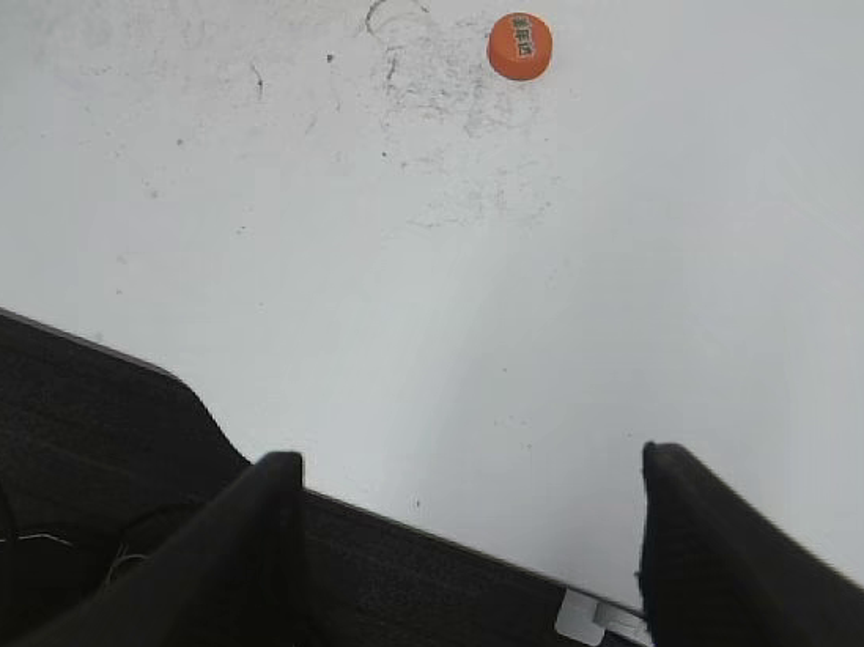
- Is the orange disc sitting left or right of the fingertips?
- right
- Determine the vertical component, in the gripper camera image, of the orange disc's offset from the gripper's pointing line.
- up 0.056 meters
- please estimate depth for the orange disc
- 0.353 meters
